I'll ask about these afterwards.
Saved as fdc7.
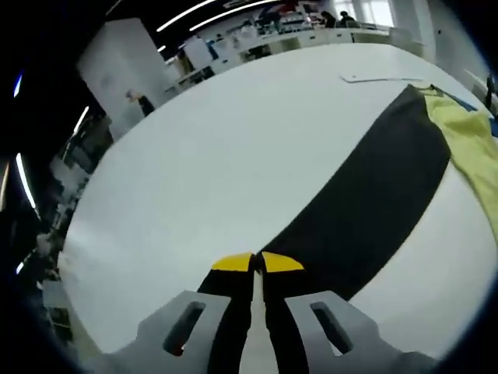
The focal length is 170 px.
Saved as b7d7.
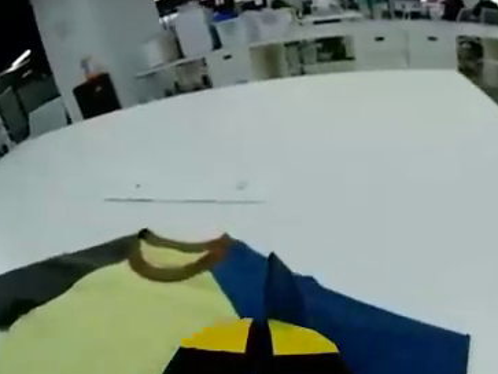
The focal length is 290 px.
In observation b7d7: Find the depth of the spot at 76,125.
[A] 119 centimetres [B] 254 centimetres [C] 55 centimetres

A

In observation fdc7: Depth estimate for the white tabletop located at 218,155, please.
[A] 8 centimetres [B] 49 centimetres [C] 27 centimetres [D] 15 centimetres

C

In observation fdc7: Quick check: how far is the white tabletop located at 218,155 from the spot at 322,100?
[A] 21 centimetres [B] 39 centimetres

A

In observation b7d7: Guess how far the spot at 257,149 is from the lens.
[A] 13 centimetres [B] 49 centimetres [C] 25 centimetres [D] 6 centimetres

B

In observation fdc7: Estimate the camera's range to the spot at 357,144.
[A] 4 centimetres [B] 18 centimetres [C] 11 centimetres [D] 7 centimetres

B

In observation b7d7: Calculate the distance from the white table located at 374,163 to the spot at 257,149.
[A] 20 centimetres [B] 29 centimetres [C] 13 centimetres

A

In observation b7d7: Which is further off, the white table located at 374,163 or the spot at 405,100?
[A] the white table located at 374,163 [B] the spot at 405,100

B

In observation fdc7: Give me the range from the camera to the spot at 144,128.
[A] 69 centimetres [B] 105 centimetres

A

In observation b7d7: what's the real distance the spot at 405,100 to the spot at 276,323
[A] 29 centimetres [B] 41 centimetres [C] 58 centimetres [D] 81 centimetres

C

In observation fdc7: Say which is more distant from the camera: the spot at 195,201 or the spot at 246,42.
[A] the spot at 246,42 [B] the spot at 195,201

A

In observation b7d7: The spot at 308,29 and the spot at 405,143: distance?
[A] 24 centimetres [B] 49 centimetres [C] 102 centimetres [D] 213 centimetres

D

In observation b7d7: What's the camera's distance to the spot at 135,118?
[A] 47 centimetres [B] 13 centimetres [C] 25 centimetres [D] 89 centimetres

D

